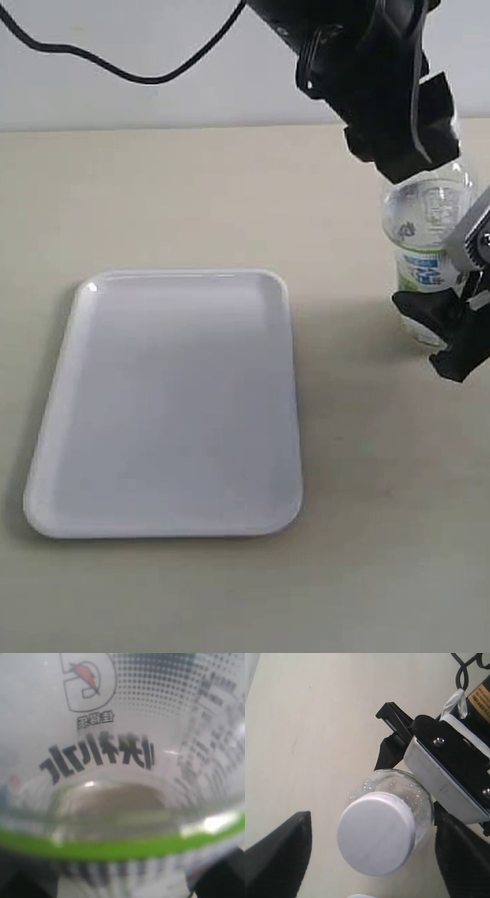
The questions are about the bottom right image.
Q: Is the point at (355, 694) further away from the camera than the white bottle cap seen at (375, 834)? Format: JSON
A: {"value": true}
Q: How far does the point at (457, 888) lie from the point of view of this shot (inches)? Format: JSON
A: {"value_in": 3.8}
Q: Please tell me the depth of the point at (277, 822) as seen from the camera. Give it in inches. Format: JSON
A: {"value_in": 16.4}
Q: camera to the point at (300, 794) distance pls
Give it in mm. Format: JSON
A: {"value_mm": 417}
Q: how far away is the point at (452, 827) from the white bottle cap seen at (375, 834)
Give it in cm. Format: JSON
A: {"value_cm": 4.5}
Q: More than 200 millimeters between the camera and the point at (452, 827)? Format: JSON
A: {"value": false}
